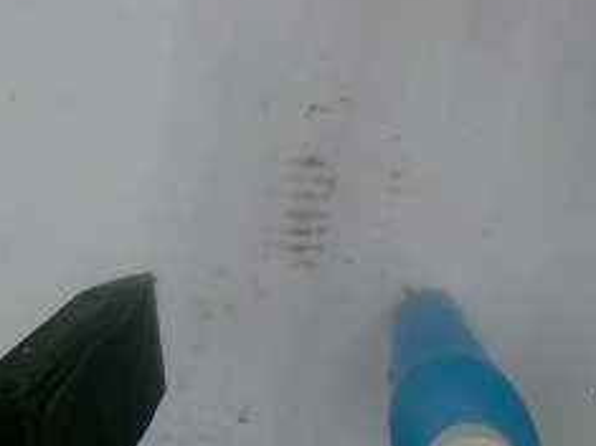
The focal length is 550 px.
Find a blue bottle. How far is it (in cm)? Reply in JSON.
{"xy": [462, 429], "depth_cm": 18.1}
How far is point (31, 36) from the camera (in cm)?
37.0
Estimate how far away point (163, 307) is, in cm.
37.9
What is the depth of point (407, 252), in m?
0.355
